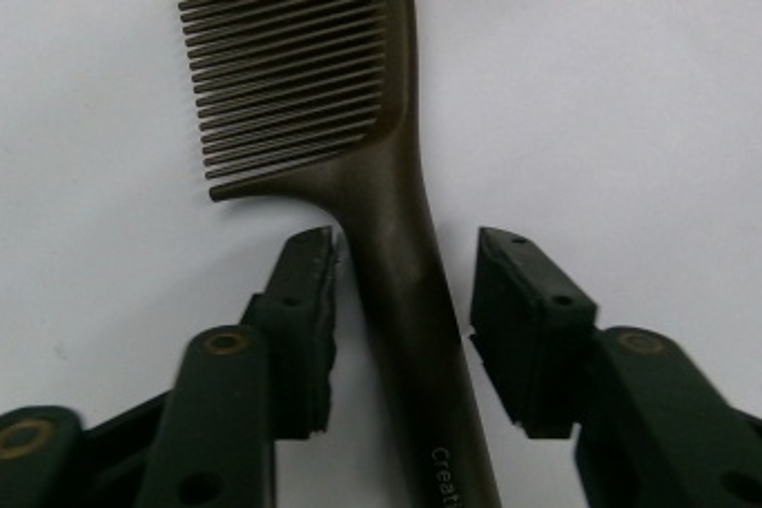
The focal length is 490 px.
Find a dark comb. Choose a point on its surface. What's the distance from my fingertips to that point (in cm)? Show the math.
Where the fingertips would meet: at (415, 276), depth ≈ 11.2 cm
Dark comb: at (284, 56), depth ≈ 10.5 cm
Forward = object depth − fingertip depth = 10.5 − 11.2 = -0.7 cm
Right of the fingertips ≈ -2.9 cm
Down from the fingertips ≈ -4.8 cm
Straight-line distance = √(forward² + right² + down²) = √((-0.7)² + (-2.9)² + (-4.8)²) = 5.7 cm
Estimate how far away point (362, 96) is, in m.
0.104
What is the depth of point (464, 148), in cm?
11.2
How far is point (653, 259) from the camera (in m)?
0.116
